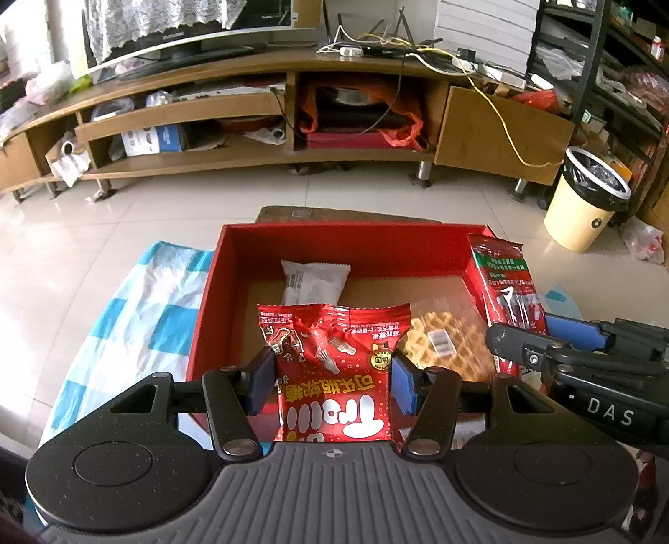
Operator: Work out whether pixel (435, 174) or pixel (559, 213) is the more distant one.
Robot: pixel (435, 174)
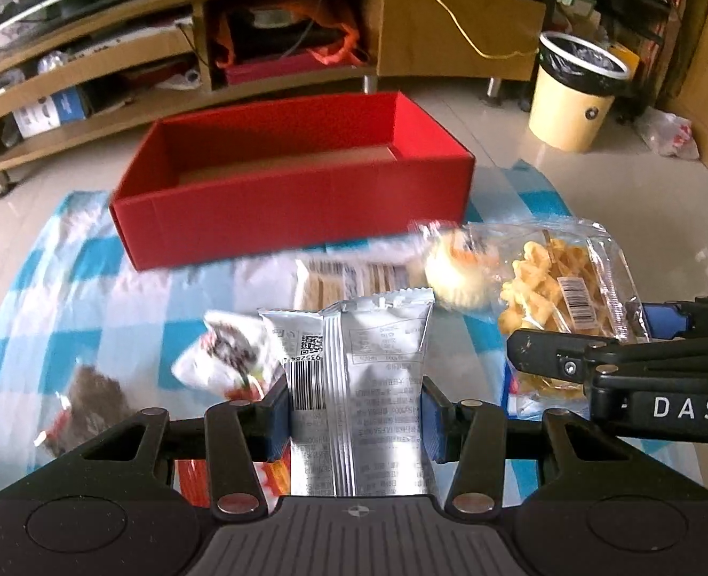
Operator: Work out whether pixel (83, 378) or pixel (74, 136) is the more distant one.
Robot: pixel (74, 136)
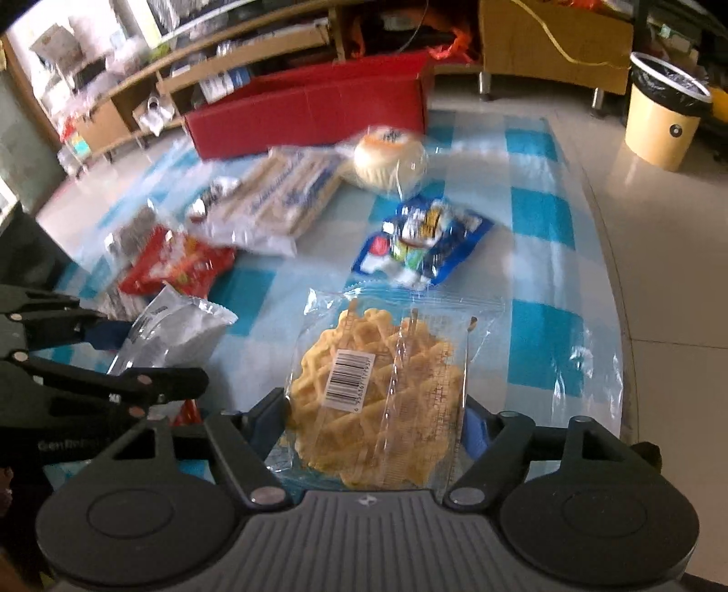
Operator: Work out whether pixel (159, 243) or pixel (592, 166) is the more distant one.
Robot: pixel (592, 166)
